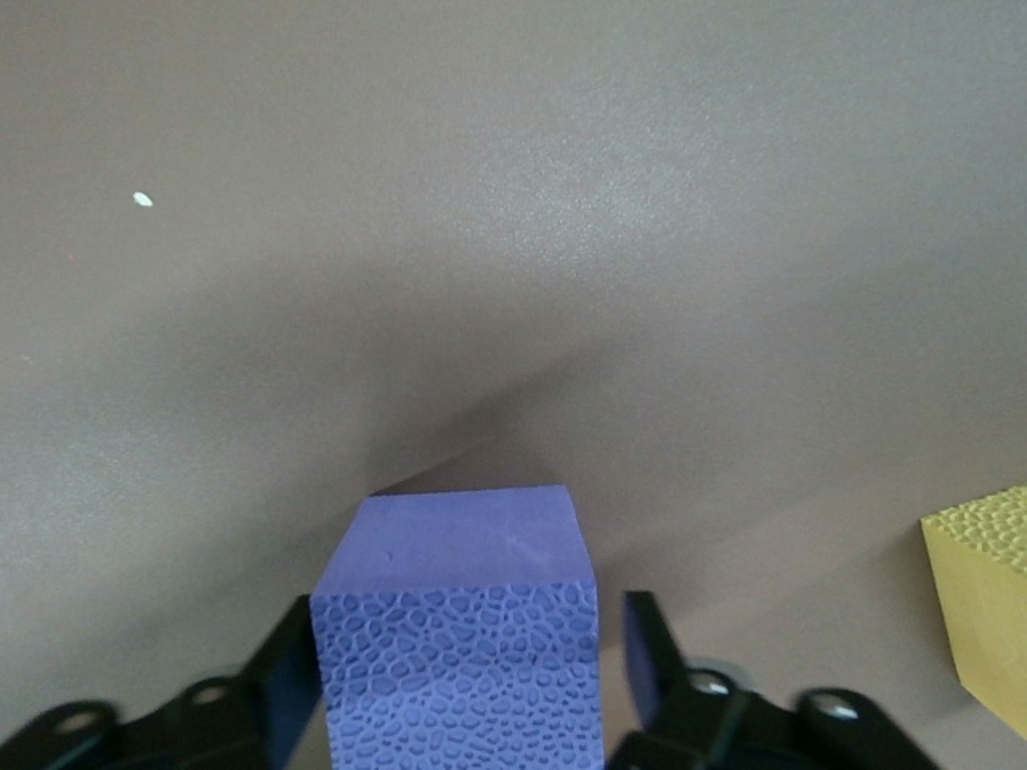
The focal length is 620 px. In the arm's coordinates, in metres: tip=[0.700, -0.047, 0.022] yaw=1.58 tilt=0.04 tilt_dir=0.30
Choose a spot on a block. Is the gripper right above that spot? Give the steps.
Block: at (458, 634)
Going straight down, the gripper lands at: (476, 613)
Gap right in the image ≈ -0.003 m
Gap up in the image ≈ 0.013 m, ignoring height (the point only appears below the landing spot because of the viewpoint)
Image right, in the arm's axes = (cos(yaw), sin(yaw)) = (cos(1.58), sin(1.58)) = (-0.009, 1.000)
Image up, in the arm's axes = (-sin(yaw), cos(yaw)) = (-1.000, -0.009)
Move = gap right * image right + gap up * image up = -0.003 * (-0.009, 1.000) + 0.013 * (-1.000, -0.009) = (-0.013, -0.003) m
Goal = tip + move = (0.700, -0.047) + (-0.013, -0.003) = (0.687, -0.050) m
Distance to move = sqrt((-0.013)^2 + (-0.003)^2) = 0.013 m
Lined up (within 0.02 m)? 0.013 < 0.02, so yes
